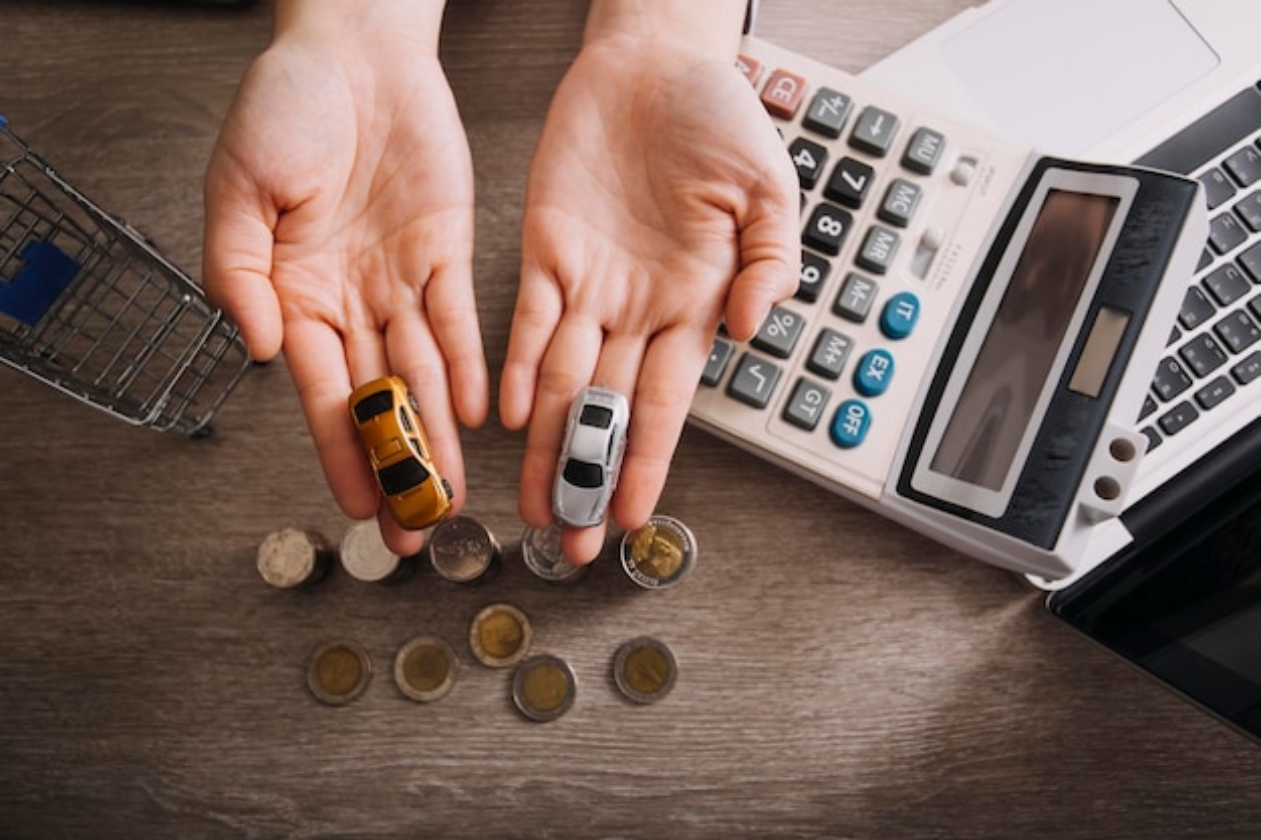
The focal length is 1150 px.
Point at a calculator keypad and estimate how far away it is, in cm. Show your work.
Pixel: (855, 272)
Opposite edges: (810, 470), (895, 103)
Apparent span = √((895 − 810)² + (470 − 103)²) = 377 px
Real span ≈ 12.3 cm
Distance from the camera = focal length × real span ÷ apparent span = 1150 × 12.3 ÷ 377 = 37.5 cm
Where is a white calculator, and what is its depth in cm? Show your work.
Pixel: (957, 323)
Opposite edges: (748, 37), (1102, 520)
Apparent span = √((1102 − 748)² + (520 − 37)²) = 599 px
Real span ≈ 19.1 cm
Distance from the camera = focal length × real span ÷ apparent span = 1150 × 19.1 ÷ 599 = 36.7 cm
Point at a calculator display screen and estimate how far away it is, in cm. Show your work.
Pixel: (1026, 337)
Opposite edges: (953, 502), (1098, 176)
Apparent span = √((1098 − 953)² + (502 − 176)²) = 357 px
Real span ≈ 11.2 cm
Distance from the camera = focal length × real span ÷ apparent span = 1150 × 11.2 ÷ 357 = 36.1 cm
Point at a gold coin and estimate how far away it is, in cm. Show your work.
Pixel: (659, 552)
Opposite edges: (623, 569), (693, 536)
Apparent span = √((693 − 623)² + (569 − 536)²) = 77 px
Real span ≈ 2.6 cm
Distance from the camera = focal length × real span ÷ apparent span = 1150 × 2.6 ÷ 77 = 38.8 cm
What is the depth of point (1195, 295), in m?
0.368
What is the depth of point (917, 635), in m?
0.381
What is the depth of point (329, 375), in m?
0.364
